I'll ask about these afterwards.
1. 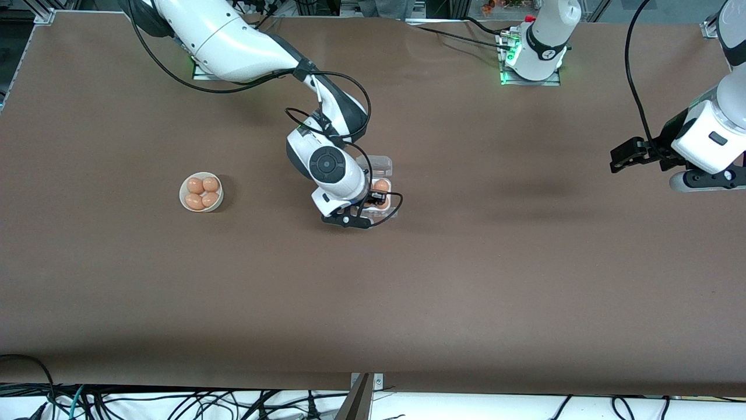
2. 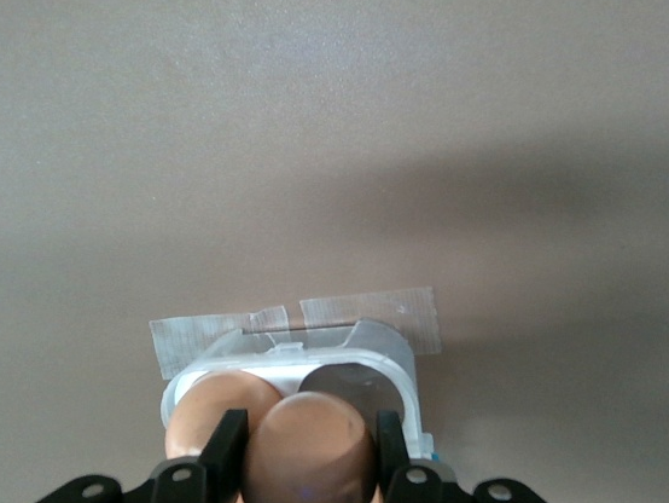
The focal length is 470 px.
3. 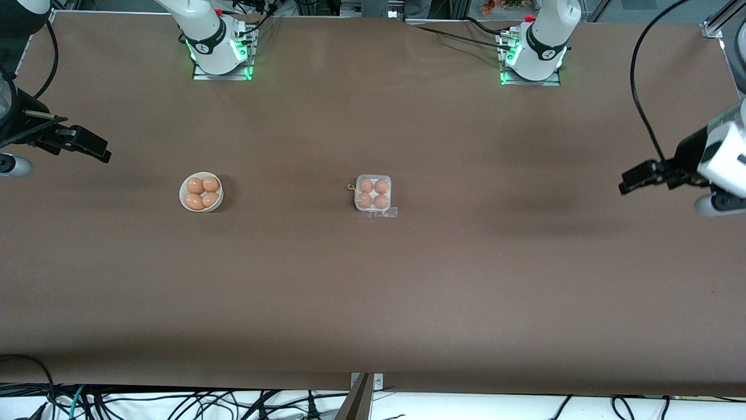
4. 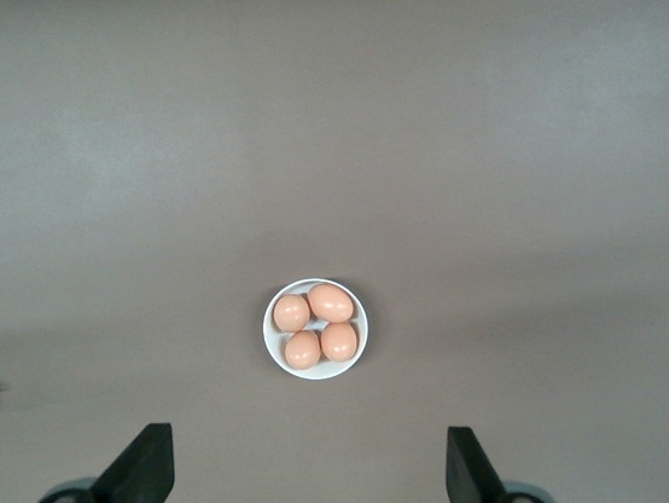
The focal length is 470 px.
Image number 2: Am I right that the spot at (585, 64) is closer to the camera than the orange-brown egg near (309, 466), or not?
No
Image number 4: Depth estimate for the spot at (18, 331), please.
Roughly 58.1cm
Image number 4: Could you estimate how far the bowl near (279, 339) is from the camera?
Roughly 54.5cm
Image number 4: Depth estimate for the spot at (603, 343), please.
Roughly 57.7cm
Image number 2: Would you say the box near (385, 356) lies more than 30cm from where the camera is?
No
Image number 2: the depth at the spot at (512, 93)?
Roughly 16.8cm
